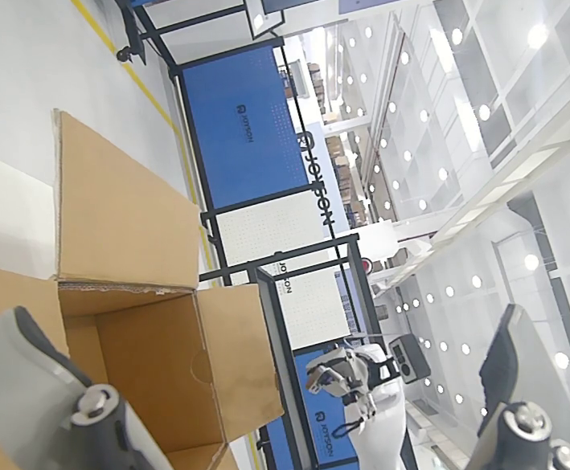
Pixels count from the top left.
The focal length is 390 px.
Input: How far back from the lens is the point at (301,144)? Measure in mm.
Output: Roughly 3622 mm from the viewpoint.
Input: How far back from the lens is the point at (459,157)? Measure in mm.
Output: Roughly 5387 mm from the viewpoint.
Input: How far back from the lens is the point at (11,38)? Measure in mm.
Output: Roughly 1616 mm from the viewpoint.
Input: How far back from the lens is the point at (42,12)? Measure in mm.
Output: Roughly 1900 mm from the viewpoint.
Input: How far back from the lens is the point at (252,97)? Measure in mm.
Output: Roughly 3727 mm from the viewpoint.
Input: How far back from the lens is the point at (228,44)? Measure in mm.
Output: Roughly 3746 mm from the viewpoint.
